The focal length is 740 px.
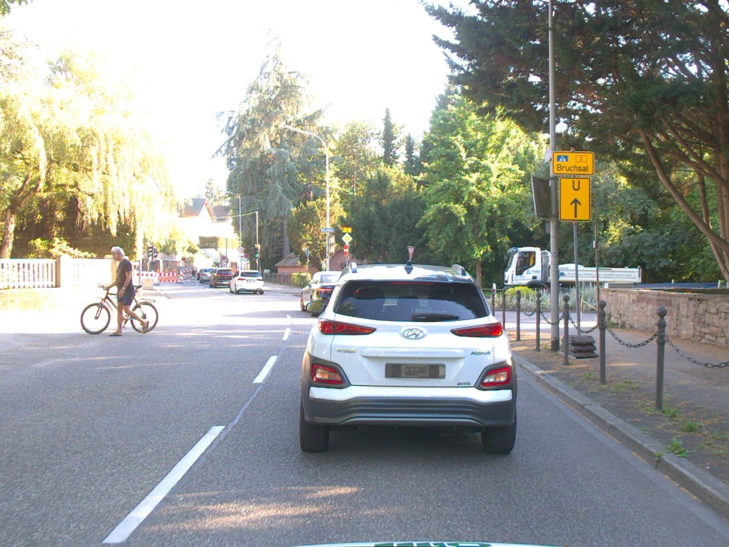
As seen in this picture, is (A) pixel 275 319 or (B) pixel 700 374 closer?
(B) pixel 700 374

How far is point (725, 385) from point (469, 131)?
42.9 metres

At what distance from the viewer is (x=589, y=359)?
12.1m

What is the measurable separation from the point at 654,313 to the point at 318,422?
13.4m

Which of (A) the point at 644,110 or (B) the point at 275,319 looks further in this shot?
(B) the point at 275,319

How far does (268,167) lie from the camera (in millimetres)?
78369

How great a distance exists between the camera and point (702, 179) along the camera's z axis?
53.1 feet

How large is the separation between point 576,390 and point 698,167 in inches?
353

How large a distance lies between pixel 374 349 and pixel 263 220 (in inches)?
2811

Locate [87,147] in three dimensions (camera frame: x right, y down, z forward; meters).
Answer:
(-8.40, -3.66, 22.68)

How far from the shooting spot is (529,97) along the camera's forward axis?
1571 centimetres

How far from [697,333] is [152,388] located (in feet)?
34.7

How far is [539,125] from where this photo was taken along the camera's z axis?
18.0 meters

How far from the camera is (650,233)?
43.2 meters

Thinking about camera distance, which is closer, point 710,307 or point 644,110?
point 644,110

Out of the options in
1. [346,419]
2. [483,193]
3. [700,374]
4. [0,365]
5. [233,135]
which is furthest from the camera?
[233,135]

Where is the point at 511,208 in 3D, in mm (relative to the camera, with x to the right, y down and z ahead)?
(9763, -4144, 48512)

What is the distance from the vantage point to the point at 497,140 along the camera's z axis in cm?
4973

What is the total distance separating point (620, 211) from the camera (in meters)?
46.4

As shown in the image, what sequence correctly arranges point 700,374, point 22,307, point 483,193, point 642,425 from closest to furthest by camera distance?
point 642,425
point 700,374
point 22,307
point 483,193

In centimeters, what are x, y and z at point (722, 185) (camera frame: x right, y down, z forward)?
(747, -175, 1505)

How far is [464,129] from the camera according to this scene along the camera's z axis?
5055 cm

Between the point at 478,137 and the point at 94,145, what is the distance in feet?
97.4
